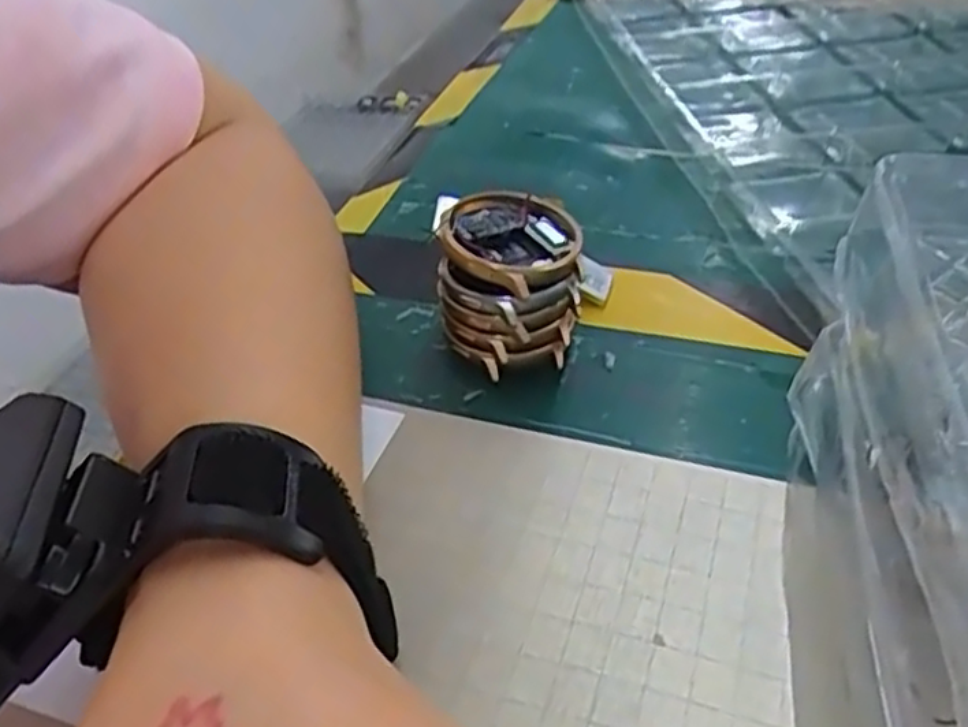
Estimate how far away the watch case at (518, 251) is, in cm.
27.7
